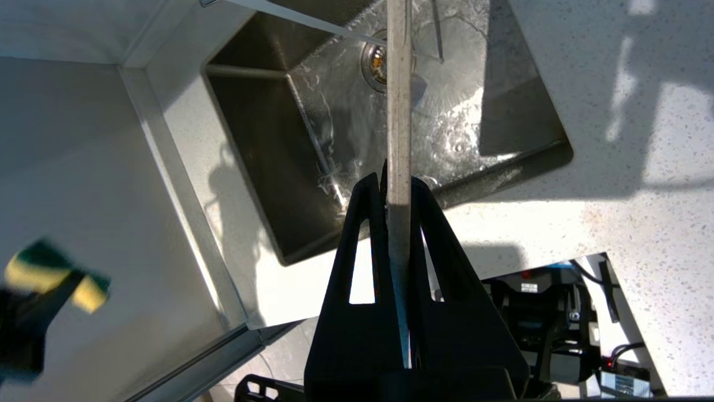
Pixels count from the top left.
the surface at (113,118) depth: 32 inches
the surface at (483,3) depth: 24 inches
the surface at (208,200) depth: 33 inches
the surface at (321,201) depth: 33 inches
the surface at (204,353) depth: 30 inches
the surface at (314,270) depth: 26 inches
